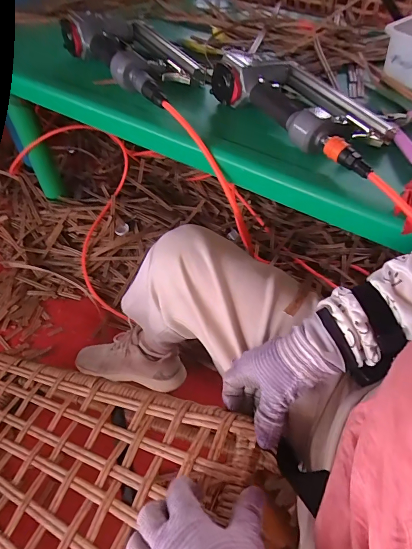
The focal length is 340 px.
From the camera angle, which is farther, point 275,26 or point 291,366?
point 275,26

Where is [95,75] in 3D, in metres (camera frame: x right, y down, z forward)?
(-0.186, -0.334, 0.569)

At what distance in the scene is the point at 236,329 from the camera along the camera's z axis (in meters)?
0.387

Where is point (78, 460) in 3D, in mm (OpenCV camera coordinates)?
(-141, 206, 385)

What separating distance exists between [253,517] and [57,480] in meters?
0.231

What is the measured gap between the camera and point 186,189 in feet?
3.605

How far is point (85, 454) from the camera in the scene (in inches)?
15.18

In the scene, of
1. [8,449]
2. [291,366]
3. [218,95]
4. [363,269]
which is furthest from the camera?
[363,269]

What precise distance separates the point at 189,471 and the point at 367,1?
94.4cm

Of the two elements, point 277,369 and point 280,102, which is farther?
point 280,102

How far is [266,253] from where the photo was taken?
959 millimetres

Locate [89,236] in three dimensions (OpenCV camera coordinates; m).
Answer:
(-0.333, -0.108, 0.979)

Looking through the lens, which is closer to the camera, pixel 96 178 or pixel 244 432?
pixel 244 432

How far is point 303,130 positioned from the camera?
0.437 meters

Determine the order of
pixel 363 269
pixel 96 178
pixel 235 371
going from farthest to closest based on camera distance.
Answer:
pixel 96 178
pixel 363 269
pixel 235 371

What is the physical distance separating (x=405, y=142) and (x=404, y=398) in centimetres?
39.7

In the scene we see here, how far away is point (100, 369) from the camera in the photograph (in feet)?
2.351

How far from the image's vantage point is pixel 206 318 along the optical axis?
1.316 feet

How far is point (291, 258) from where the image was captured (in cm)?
94.6

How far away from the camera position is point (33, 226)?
0.974 m

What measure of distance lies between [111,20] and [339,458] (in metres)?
0.723

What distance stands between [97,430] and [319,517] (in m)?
0.259

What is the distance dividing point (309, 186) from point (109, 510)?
416 millimetres
